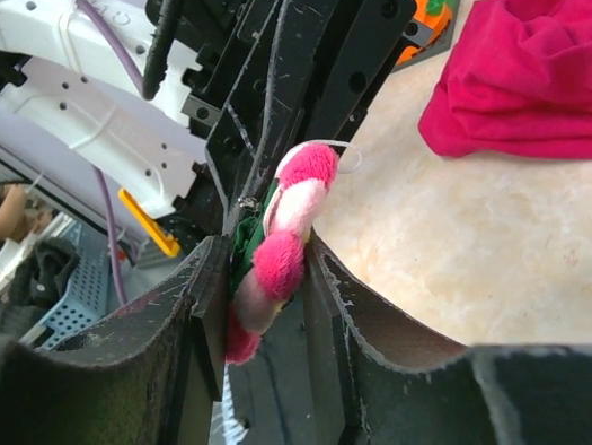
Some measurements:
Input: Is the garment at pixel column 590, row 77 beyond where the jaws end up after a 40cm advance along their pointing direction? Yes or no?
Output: no
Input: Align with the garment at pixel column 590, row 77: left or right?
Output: Right, no doubt.
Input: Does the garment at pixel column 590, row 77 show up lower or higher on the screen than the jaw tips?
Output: The garment at pixel column 590, row 77 is higher in the picture.
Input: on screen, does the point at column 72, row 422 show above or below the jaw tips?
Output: In the image, the point at column 72, row 422 is below the jaw tips.
